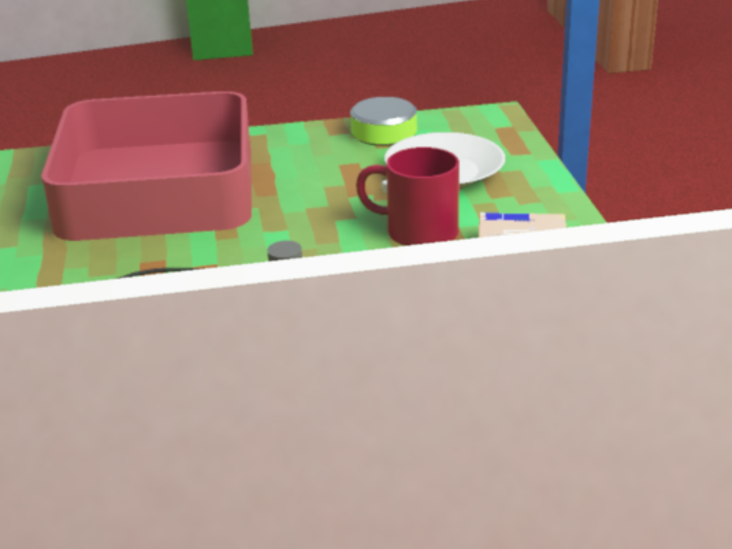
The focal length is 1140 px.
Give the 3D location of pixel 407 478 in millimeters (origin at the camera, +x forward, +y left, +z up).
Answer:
(699, -25, -125)

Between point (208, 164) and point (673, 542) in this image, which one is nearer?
point (673, 542)

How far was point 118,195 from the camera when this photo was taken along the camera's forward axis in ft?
4.05

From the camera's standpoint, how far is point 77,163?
1423 millimetres

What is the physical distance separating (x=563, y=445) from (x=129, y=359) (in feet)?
0.89

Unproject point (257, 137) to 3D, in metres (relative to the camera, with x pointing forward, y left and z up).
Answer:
(1.481, 0.140, 0.177)

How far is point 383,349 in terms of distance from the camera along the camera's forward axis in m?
0.65

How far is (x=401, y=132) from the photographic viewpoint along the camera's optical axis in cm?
143.9

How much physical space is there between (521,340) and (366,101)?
866 millimetres

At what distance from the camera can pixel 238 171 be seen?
124.5cm

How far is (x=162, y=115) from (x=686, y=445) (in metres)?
0.91

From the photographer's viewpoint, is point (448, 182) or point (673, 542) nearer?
point (673, 542)

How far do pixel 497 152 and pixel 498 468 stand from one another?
2.369ft

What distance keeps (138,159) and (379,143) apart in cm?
30.1

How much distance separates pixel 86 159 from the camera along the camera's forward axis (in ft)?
4.70

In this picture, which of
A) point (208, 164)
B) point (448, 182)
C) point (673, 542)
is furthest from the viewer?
point (208, 164)

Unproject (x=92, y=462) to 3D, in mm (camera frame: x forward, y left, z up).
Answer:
(652, 155, -106)

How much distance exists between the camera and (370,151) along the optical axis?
143.4cm

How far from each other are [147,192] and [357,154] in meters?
0.30

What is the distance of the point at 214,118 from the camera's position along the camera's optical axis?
1451 millimetres

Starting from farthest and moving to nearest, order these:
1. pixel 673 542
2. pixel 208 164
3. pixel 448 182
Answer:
pixel 208 164, pixel 448 182, pixel 673 542

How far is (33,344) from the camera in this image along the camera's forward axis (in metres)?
0.61
